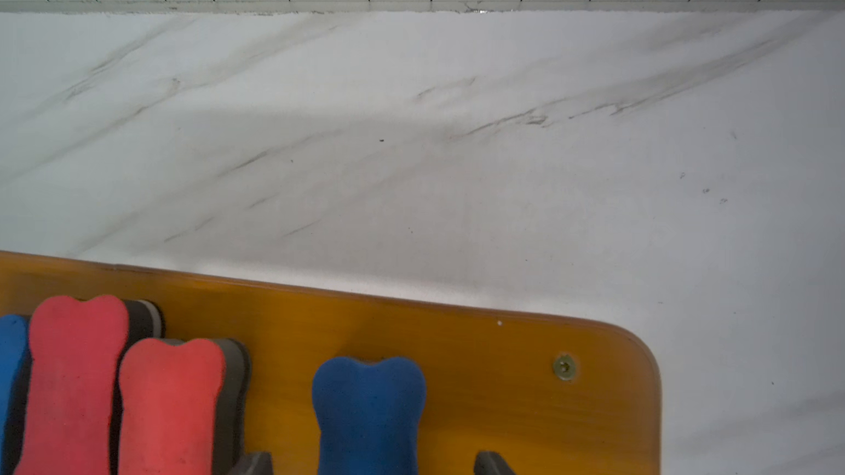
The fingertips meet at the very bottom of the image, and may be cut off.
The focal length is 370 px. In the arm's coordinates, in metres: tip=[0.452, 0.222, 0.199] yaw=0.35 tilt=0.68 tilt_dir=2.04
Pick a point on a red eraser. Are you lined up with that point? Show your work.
Red eraser: at (172, 378)
Spot straight below the gripper: (376, 463)
Error right in the picture ≈ -0.070 m
Error up in the picture ≈ 0.019 m
Picture right, in the arm's axes = (cos(yaw), sin(yaw)) = (cos(0.35), sin(0.35)) = (0.939, 0.343)
Picture up, in the arm's axes = (-sin(yaw), cos(yaw)) = (-0.343, 0.939)
Move = error right × picture right + error up × picture up = -0.070 × (0.939, 0.343) + 0.019 × (-0.343, 0.939) = (-0.072, -0.006) m
New position = tip + move = (0.452, 0.222) + (-0.072, -0.006) = (0.380, 0.216) m
Distance to move = √((-0.072)² + (-0.006)²) = 0.072 m
Lined up (within 0.02 m)? 0.072 ≥ 0.02, so no
